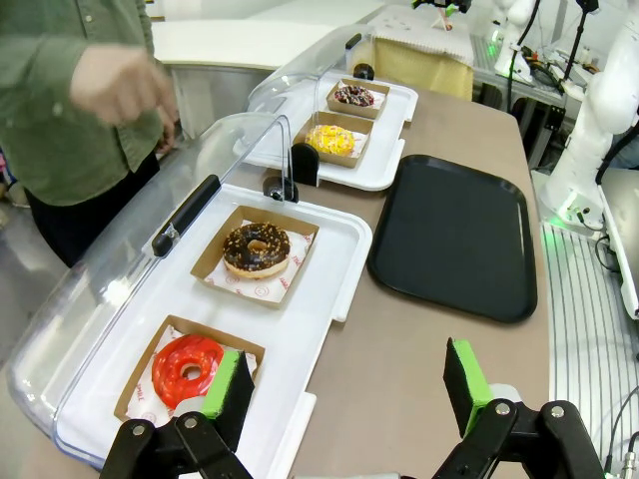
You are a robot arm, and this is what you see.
How far is the surface at column 338, row 32 beyond the surface at column 282, row 432 as seen from the camera?
(1) 420mm (2) 855mm (3) 1740mm
=> (1)
Along the viewing direction, how far away is the surface at column 324, row 32?
(1) 871mm (2) 2000mm (3) 1320mm
=> (3)
What distance is the surface at column 409, row 137 from the camera at?
(1) 767mm (2) 1180mm
=> (1)
From the camera's point of view, which is nearer: the surface at column 398, row 182 or the surface at column 140, row 332?
(1) the surface at column 140, row 332 (2) the surface at column 398, row 182
=> (1)
What's the distance from my viewpoint to the surface at column 190, row 80?
(1) 1214mm (2) 2278mm (3) 4275mm (4) 647mm
=> (1)
